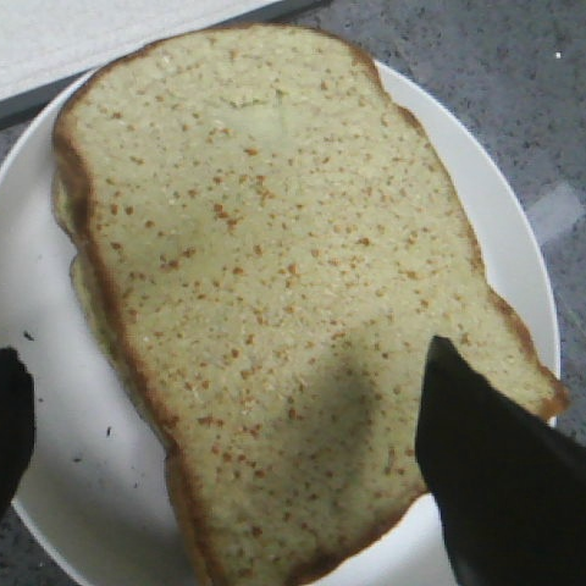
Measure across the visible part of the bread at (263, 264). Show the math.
Actual size ≈ 13.1 cm
Edges: (147, 47), (399, 517)
Apparent size = √((399 - 147)² + (517 - 47)²) = 533 px
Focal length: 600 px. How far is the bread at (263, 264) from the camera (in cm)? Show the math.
Distance = focal length · actual size / apparent size = 600 · 13.1 / 533 = 14.7 cm
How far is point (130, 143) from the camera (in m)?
0.144
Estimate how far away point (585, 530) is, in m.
0.067
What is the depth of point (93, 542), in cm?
14.4
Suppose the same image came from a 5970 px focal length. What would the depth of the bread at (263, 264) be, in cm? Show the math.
Distance = focal length · actual size / apparent size = 5970 · 13.1 / 533 = 146.7 cm
